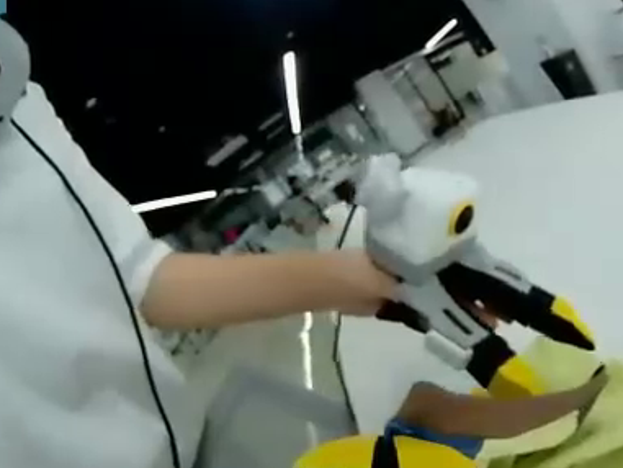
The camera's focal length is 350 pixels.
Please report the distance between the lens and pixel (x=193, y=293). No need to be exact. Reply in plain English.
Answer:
Close to 0.3 metres.
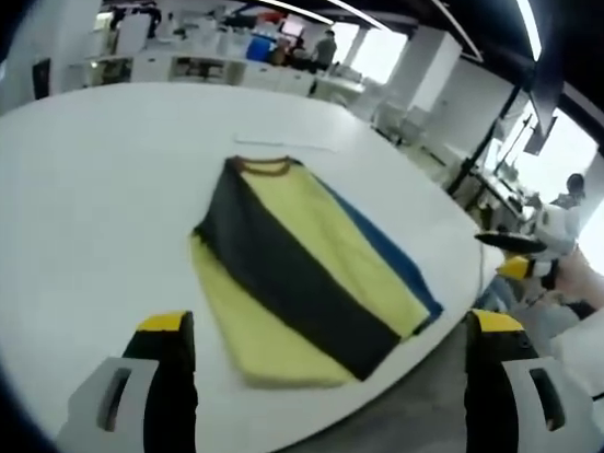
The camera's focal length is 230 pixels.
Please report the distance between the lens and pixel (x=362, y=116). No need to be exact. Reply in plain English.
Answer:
Close to 2.3 metres.
